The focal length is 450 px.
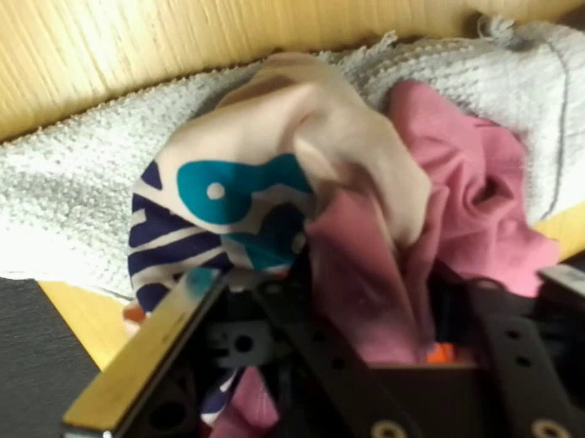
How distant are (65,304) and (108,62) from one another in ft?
0.467

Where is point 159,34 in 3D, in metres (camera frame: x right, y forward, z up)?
(-0.053, 0.176, 0.073)

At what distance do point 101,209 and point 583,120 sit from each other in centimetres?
19.6

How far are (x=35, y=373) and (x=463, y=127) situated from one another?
62.03 inches

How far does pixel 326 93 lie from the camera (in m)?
0.139

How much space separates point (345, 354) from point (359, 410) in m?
0.015

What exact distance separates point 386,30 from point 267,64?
50 millimetres

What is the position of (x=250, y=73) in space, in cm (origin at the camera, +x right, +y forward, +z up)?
(-1.7, 17.7, 5.8)

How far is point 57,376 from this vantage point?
138.7 cm

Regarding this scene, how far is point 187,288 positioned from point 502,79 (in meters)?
0.131

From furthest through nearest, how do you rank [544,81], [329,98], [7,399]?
[7,399] → [544,81] → [329,98]

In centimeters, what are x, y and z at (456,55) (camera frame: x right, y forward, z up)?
(5.9, 16.3, 5.9)

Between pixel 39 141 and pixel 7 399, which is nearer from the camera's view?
pixel 39 141

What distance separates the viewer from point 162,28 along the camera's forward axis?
175 mm

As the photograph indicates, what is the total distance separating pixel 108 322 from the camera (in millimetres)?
260

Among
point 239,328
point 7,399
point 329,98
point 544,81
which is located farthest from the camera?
point 7,399

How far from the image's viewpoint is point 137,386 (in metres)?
0.086

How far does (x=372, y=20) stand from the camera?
0.178 m

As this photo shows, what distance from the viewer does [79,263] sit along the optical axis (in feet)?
0.645

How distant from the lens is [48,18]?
0.559 feet

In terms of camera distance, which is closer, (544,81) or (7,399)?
(544,81)

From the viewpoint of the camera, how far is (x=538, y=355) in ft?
0.293

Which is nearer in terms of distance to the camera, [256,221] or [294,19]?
[256,221]
